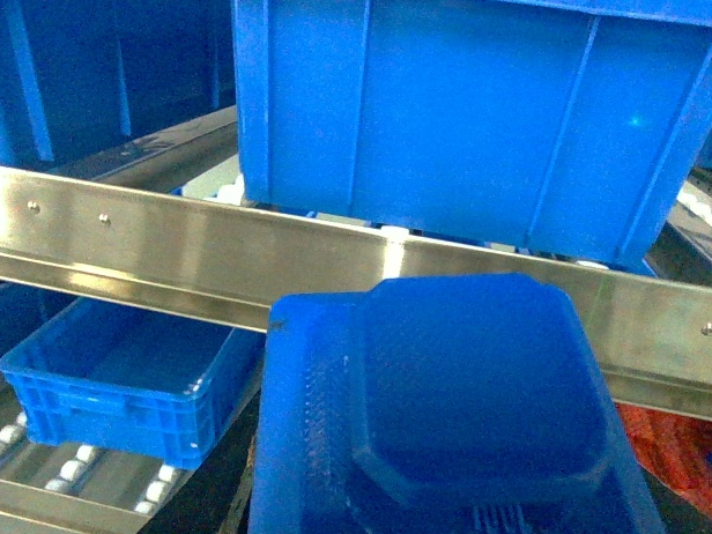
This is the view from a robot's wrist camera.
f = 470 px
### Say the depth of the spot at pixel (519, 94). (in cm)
Close to 29.8 centimeters.

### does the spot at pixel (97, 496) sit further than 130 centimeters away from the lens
no

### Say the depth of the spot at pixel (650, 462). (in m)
0.712 meters, roughly.

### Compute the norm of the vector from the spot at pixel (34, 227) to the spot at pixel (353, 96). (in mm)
~257 millimeters

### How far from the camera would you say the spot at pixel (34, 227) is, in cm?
It's 35.5 centimeters away.

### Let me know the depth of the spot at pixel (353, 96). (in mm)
Maybe 321 millimeters.

